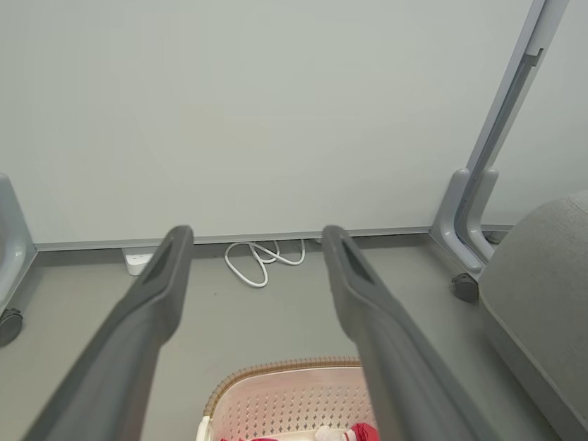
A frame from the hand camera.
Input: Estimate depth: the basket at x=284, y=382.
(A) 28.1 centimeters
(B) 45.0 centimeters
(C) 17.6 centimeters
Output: B
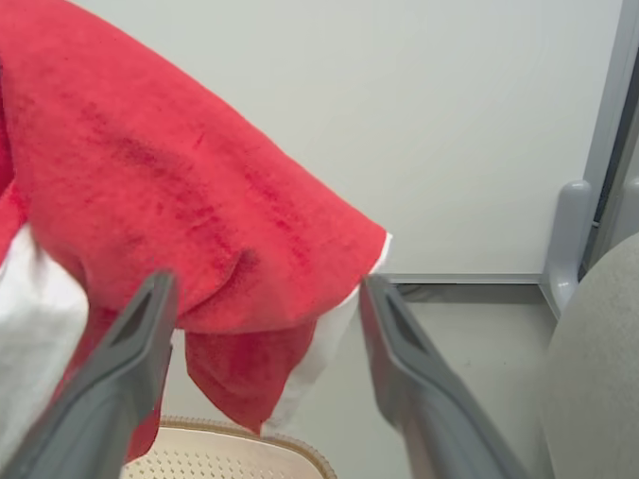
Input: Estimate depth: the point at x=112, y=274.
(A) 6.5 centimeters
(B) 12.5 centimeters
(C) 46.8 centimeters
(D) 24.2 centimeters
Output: B
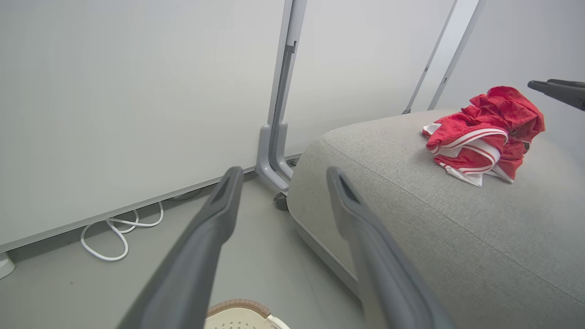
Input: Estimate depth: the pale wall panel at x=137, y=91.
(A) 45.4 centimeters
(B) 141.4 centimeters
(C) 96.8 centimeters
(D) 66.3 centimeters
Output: A
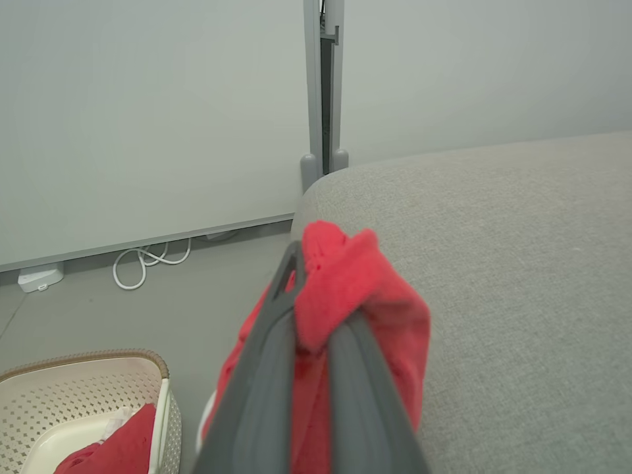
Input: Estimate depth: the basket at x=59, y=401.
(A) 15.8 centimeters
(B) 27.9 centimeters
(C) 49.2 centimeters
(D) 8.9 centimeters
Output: C
